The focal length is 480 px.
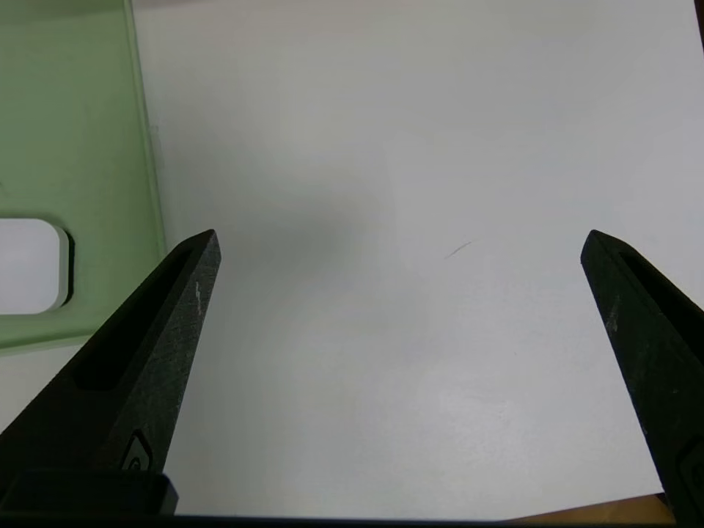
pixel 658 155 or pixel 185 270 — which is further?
pixel 658 155

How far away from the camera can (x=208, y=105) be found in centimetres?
34.2

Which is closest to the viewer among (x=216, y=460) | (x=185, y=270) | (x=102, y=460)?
(x=102, y=460)

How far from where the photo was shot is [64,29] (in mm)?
341

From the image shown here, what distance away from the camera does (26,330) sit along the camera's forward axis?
1.075 feet

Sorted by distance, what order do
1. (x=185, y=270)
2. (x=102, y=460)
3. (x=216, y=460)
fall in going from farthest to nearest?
1. (x=216, y=460)
2. (x=185, y=270)
3. (x=102, y=460)

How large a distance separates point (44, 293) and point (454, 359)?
27.3 centimetres

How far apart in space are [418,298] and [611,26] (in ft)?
0.818

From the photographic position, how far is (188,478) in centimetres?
32.4

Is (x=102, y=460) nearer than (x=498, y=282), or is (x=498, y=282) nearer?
(x=102, y=460)

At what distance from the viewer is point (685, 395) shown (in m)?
0.078

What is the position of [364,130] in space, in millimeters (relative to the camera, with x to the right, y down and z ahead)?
(9, -96, 341)

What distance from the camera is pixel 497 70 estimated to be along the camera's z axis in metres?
0.345

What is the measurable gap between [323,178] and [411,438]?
19.1 cm

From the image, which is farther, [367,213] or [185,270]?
[367,213]

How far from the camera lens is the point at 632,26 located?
349 mm

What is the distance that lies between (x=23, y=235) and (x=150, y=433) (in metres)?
0.288

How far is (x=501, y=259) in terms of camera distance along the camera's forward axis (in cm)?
33.5

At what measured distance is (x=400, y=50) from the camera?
1.135 ft

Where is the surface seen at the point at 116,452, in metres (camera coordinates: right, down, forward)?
(-0.034, 0.027, 0.068)

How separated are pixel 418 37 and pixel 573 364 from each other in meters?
0.260

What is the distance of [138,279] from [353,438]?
7.27 inches

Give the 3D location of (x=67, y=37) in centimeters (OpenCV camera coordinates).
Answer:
(-20.4, -16.2, 34.1)
